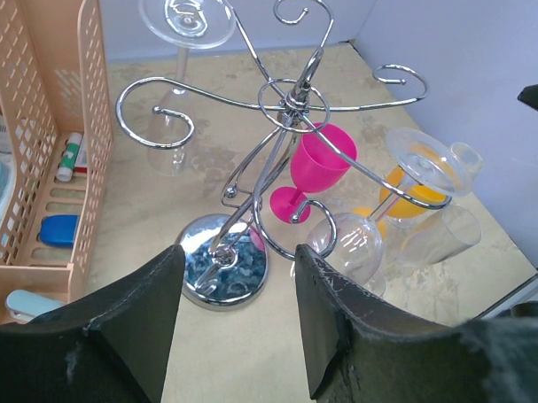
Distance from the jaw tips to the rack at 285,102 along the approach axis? 13.8 centimeters.
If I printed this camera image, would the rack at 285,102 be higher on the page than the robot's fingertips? Yes.
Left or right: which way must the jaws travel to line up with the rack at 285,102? Right.
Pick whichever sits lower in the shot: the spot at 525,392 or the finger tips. The spot at 525,392.
